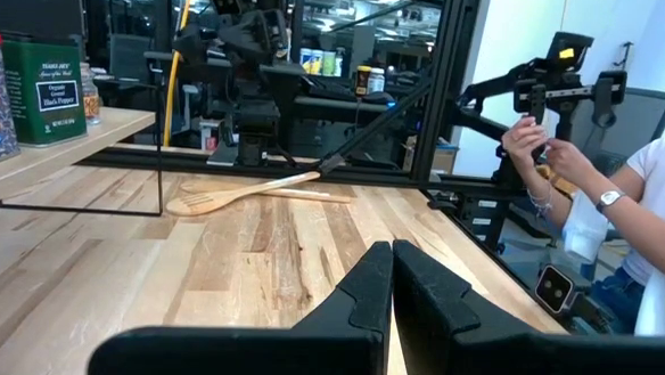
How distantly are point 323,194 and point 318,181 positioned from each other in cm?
8.9

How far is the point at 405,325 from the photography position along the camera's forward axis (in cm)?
8.2

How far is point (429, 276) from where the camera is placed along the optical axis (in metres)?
0.08

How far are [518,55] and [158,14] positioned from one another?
2.57 metres

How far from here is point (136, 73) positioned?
93.95 inches

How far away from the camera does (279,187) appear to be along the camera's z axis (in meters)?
0.69

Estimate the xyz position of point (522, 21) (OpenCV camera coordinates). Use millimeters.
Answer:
(1403, -1230, 2669)

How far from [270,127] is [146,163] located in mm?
252

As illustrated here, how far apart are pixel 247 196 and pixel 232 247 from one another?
0.18 m

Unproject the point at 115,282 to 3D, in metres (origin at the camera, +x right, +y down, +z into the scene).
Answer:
(-0.227, 0.099, 0.392)

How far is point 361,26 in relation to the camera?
239.2cm

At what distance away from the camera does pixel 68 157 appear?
0.31 meters

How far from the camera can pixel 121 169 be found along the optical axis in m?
0.72

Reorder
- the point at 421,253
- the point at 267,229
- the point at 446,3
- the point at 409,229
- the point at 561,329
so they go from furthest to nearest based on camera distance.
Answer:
the point at 446,3, the point at 409,229, the point at 267,229, the point at 561,329, the point at 421,253

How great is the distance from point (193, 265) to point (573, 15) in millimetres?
3129

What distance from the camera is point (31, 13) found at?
6.526 feet

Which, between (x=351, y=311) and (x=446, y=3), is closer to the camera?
(x=351, y=311)

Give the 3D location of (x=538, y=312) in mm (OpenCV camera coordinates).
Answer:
(234, 143, 404)

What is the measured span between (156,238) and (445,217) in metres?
0.48

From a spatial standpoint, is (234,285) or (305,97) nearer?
(234,285)

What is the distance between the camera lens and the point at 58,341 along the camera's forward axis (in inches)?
12.22

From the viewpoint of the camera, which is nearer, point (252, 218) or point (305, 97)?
point (252, 218)

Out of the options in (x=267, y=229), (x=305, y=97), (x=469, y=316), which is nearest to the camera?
(x=469, y=316)
